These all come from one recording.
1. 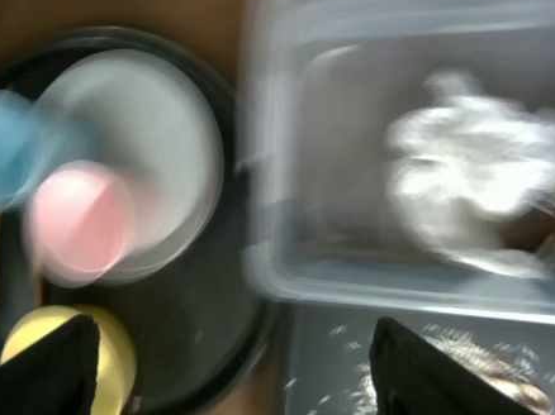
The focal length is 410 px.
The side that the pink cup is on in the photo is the left.
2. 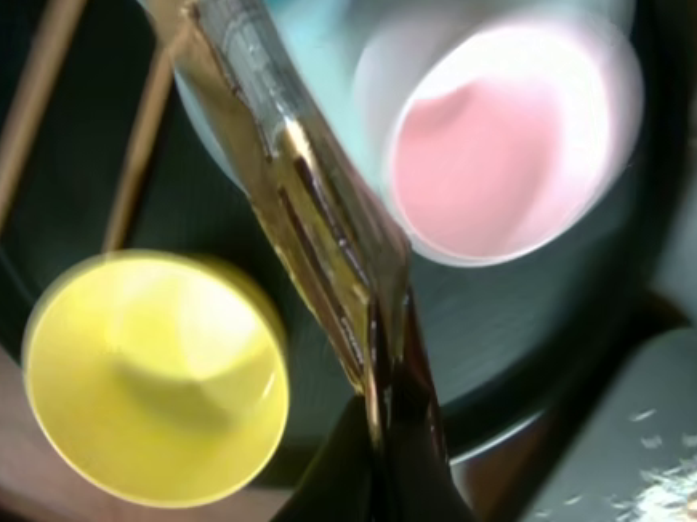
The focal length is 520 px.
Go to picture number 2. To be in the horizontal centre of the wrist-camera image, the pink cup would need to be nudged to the left.
